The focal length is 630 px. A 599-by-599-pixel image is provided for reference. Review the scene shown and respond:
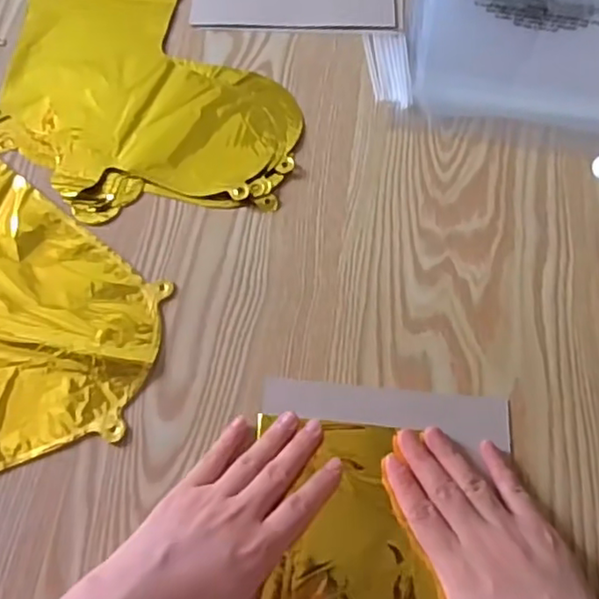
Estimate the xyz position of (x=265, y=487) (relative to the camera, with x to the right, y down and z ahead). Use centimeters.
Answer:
(-2.2, 11.3, 39.4)

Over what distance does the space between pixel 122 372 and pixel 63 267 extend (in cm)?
10.1

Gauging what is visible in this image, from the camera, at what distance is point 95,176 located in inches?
20.01

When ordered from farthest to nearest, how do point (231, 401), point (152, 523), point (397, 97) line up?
point (397, 97) → point (231, 401) → point (152, 523)

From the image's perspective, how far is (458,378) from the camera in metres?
0.443

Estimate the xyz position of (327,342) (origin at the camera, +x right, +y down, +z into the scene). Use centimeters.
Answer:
(1.8, 2.9, 45.6)

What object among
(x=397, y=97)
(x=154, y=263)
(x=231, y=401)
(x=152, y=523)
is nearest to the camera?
(x=152, y=523)

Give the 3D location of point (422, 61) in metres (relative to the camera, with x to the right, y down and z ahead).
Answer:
(0.110, -0.217, 0.557)

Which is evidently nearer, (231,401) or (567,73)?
(231,401)

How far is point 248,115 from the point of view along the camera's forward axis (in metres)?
0.534

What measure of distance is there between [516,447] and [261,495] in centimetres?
17.0

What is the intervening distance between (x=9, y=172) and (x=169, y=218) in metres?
0.145

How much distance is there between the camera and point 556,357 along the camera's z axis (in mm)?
452

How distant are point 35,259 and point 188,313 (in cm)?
13.0

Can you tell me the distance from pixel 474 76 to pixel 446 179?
0.114m

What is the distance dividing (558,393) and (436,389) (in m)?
0.083

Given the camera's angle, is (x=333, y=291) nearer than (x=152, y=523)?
No

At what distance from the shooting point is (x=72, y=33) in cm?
57.6

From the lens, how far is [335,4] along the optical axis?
0.592 m

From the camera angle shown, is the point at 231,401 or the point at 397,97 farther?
the point at 397,97

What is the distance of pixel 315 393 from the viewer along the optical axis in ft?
1.441

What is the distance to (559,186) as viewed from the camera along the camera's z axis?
0.507m

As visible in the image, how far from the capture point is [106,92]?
21.46 inches
